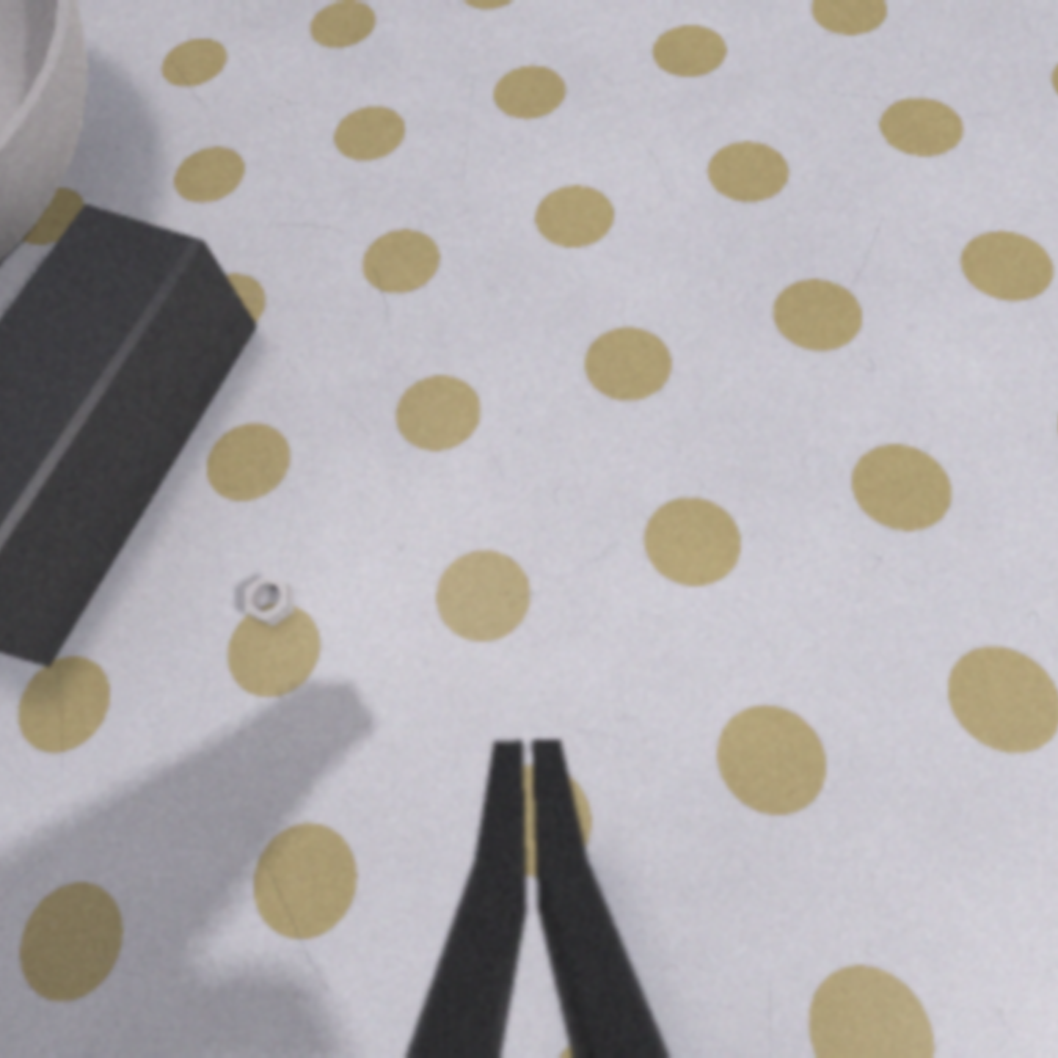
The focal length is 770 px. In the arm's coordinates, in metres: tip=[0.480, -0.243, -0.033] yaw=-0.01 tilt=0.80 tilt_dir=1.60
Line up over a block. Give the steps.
Block: at (50, 442)
Where the gripper would land if lowered vertically: (539, 781)
Error right in the image ≈ -0.097 m
Error up in the image ≈ 0.067 m
Image right, in the arm's axes = (cos(yaw), sin(yaw)) = (cos(-0.01), sin(-0.01)) = (1.000, -0.010)
Image up, in the arm's axes = (-sin(yaw), cos(yaw)) = (0.010, 1.000)
Move = error right × image right + error up × image up = -0.097 × (1.000, -0.010) + 0.067 × (0.010, 1.000) = (-0.096, 0.068) m
Target = tip + move = (0.480, -0.243) + (-0.096, 0.068) = (0.384, -0.175) m
Distance to move = √((-0.096)² + 0.068²) = 0.118 m
Lined up before moving (within 0.02 m)? 0.118 ≥ 0.02, so no
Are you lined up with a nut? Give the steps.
Nut: at (260, 590)
Where the gripper would land if lowered vertically: (539, 781)
Error right in the image ≈ -0.062 m
Error up in the image ≈ 0.043 m
Image right, in the arm's axes = (cos(yaw), sin(yaw)) = (cos(-0.01), sin(-0.01)) = (1.000, -0.010)
Image up, in the arm's axes = (-sin(yaw), cos(yaw)) = (0.010, 1.000)
Move = error right × image right + error up × image up = -0.062 × (1.000, -0.010) + 0.043 × (0.010, 1.000) = (-0.062, 0.044) m
Target = tip + move = (0.480, -0.243) + (-0.062, 0.044) = (0.418, -0.199) m
Distance to move = √((-0.062)² + 0.044²) = 0.076 m
Lined up (within 0.02 m)? 0.076 ≥ 0.02, so no
